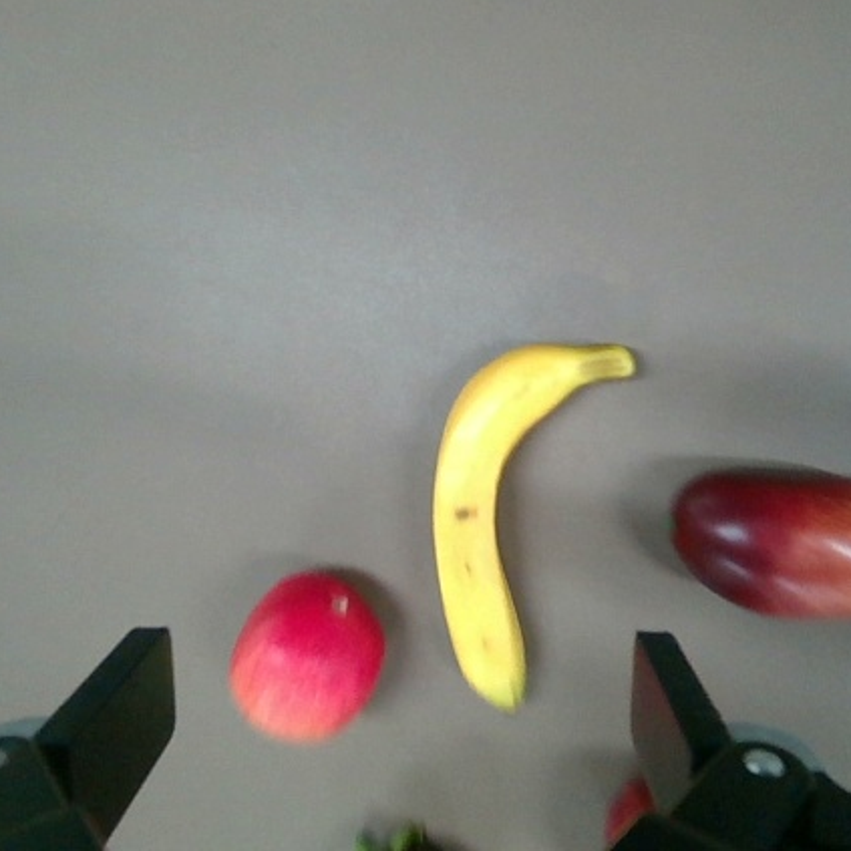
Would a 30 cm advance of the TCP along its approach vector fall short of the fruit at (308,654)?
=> no
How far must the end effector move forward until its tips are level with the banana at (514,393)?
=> around 211 mm
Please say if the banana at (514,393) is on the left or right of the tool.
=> right
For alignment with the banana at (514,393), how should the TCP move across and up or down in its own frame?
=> right: 40 mm and up: 36 mm
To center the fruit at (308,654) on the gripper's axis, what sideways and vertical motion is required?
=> left: 58 mm and down: 88 mm
